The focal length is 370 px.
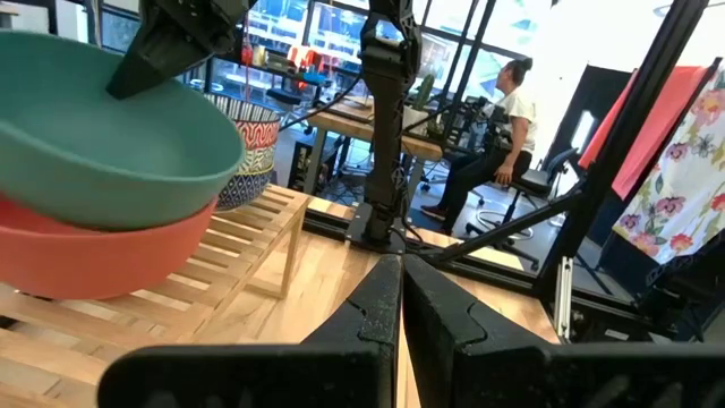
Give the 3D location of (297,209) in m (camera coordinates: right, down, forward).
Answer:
(-0.090, 0.002, 0.479)

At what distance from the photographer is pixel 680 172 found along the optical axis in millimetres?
2705

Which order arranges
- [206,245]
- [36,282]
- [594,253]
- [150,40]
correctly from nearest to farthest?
[36,282], [150,40], [206,245], [594,253]

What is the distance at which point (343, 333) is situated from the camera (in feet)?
0.200

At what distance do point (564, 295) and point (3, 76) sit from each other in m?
0.806

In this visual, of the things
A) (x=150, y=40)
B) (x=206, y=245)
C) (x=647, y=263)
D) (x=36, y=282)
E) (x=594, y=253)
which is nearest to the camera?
(x=36, y=282)

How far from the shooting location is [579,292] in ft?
2.650

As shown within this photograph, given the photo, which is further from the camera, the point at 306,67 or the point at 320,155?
the point at 306,67

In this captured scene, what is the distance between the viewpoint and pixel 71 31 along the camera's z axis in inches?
136.84

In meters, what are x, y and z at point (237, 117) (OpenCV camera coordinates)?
(-0.151, -0.106, 0.428)

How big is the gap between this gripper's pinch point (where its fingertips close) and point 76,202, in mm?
176

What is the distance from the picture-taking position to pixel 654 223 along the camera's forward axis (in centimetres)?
281.7

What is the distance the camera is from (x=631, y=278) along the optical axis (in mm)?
2897

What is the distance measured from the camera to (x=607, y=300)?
80.4 centimetres

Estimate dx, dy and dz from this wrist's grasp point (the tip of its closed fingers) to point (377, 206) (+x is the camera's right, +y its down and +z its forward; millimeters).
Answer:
(13, -20, 638)

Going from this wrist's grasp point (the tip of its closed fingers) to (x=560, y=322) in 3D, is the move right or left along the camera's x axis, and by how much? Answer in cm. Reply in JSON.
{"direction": "right", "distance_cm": 35.1}

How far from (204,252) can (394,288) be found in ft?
0.991

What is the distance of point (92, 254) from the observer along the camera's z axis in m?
0.197

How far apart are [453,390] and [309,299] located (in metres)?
0.570

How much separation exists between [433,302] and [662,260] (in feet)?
11.097

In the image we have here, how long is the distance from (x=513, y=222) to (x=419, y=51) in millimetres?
383

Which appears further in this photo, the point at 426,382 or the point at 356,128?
the point at 356,128

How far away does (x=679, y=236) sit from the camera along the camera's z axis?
2.569m

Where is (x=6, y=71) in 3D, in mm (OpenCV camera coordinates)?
(-228, -86, 231)

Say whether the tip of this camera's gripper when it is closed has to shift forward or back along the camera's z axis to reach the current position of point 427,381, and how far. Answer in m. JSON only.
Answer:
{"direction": "back", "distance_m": 0.032}

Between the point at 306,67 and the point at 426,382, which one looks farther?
the point at 306,67

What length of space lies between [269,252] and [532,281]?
637mm
